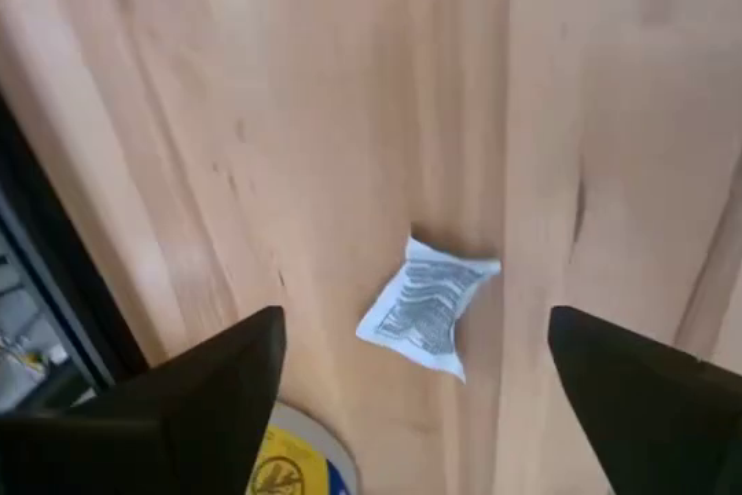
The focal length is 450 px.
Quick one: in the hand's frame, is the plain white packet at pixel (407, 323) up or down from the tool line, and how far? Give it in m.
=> 0.029 m down
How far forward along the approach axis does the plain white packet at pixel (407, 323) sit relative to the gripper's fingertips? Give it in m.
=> about 0.054 m
